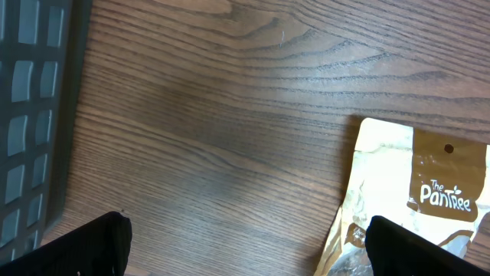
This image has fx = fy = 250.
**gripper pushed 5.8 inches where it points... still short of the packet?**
No

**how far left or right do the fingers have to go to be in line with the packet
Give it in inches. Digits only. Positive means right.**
5.3

